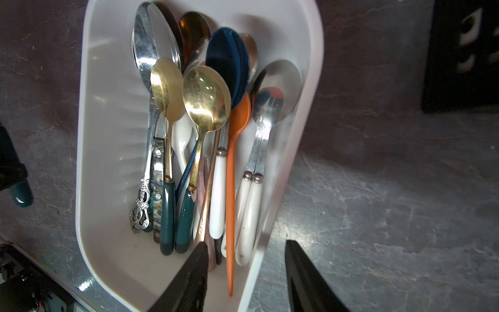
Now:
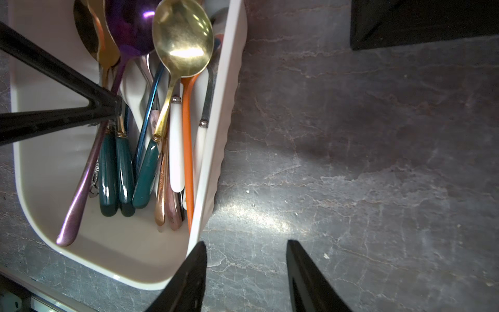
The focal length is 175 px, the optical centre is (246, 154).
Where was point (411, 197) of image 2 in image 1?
[491, 285]
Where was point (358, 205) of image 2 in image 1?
[419, 281]
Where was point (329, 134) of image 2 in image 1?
[388, 200]
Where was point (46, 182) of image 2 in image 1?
[98, 219]
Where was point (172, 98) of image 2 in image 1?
[218, 151]
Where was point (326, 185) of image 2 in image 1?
[379, 253]
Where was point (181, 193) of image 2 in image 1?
[219, 239]
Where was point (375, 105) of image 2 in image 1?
[449, 176]
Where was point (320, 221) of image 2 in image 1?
[369, 289]
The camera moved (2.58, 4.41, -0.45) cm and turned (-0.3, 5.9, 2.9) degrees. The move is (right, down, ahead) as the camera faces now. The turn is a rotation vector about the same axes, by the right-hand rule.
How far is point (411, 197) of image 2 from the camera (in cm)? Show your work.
In image 1: (491, 285)
Lens distortion: small, but non-square pixels can throw off triangulation
Depth by eye ≈ 14.8 cm
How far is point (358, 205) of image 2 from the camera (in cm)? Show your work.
In image 1: (419, 281)
Lens distortion: small, but non-square pixels can throw off triangulation
Depth by eye ≈ 15.8 cm
